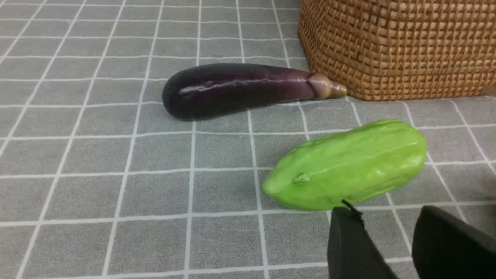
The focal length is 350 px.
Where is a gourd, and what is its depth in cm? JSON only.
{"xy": [344, 166], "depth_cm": 22.0}
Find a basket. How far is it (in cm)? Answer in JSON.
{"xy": [399, 46], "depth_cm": 30.1}
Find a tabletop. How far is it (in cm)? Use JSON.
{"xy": [116, 155], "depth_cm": 27.1}
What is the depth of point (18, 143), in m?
0.274
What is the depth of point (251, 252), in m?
0.220
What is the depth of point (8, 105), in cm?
30.4
